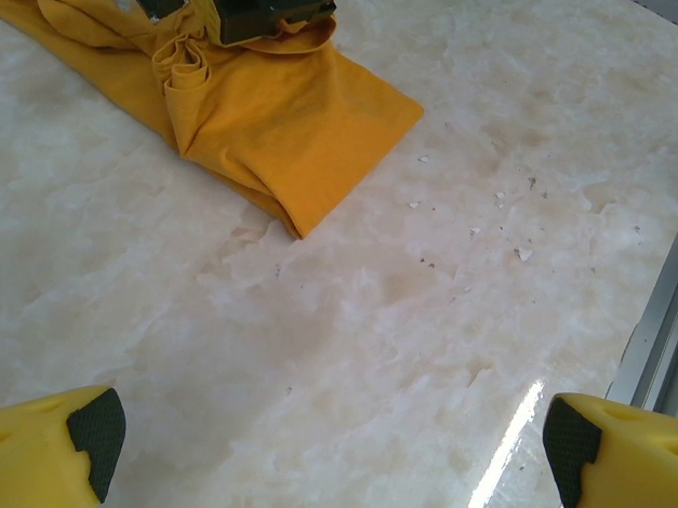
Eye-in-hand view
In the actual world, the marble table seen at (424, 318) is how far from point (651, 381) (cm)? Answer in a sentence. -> As the crow flies, the marble table seen at (424, 318) to point (651, 381) is 17.3 cm.
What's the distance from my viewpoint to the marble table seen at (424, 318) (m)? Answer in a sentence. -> The camera sees the marble table seen at (424, 318) at a depth of 0.306 m.
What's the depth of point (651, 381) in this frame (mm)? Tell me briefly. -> The distance from the camera to point (651, 381) is 311 mm.
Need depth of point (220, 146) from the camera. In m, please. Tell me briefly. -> Point (220, 146) sits 0.313 m from the camera.
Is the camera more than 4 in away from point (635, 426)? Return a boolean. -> False
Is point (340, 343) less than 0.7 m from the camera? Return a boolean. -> True
